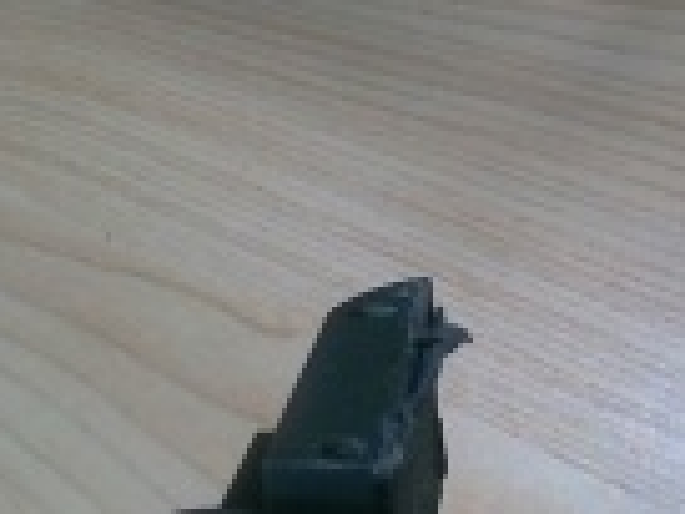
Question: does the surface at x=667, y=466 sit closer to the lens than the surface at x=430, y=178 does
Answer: yes

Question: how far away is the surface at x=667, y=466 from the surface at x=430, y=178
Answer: around 7.1 cm

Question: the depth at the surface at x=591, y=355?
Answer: around 16.4 cm

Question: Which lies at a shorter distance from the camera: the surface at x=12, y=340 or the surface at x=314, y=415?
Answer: the surface at x=314, y=415

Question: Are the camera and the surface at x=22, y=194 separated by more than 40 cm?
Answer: no

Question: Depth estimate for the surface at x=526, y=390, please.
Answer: around 16.7 cm

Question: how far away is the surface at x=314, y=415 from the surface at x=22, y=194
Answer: around 18.4 cm

